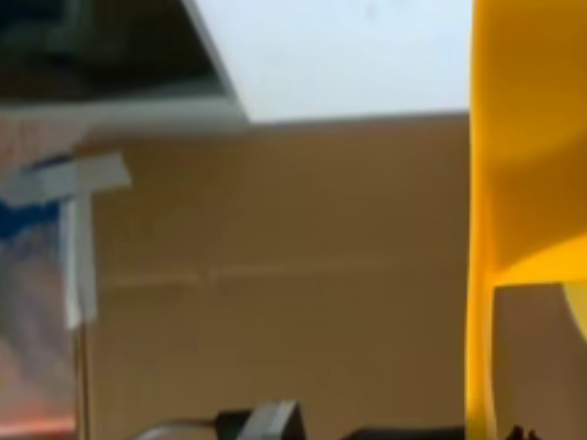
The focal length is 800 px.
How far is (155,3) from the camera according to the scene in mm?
1149

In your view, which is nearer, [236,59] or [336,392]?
[236,59]

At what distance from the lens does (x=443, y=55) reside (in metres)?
0.993

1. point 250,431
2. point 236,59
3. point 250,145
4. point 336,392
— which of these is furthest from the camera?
point 250,145

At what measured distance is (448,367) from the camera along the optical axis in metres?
1.141

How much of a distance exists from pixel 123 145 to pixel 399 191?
1.336 ft

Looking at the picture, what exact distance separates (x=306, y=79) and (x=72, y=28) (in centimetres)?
33.1

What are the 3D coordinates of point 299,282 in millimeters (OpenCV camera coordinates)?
(14, 91, 1179)

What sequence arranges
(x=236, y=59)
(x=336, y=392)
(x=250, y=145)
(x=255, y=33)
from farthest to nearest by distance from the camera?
(x=250, y=145) > (x=336, y=392) > (x=236, y=59) > (x=255, y=33)

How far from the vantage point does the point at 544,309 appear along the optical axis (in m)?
0.833

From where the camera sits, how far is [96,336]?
46.89 inches

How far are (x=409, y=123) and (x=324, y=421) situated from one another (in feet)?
1.514

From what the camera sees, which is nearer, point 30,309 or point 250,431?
point 250,431

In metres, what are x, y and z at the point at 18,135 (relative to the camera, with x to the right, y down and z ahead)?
(-0.383, -0.121, 1.248)

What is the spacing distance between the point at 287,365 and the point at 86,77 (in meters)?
0.506

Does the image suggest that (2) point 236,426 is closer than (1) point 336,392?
Yes

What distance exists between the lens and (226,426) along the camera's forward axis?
45.6 centimetres

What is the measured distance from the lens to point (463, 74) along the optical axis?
3.476 ft

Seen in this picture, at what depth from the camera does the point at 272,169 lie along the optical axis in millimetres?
1213

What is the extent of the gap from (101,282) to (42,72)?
0.305 meters

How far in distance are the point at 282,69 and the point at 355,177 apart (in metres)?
0.232

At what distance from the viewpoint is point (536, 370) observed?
898mm

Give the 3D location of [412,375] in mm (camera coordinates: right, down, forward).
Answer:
(173, 226, 1142)
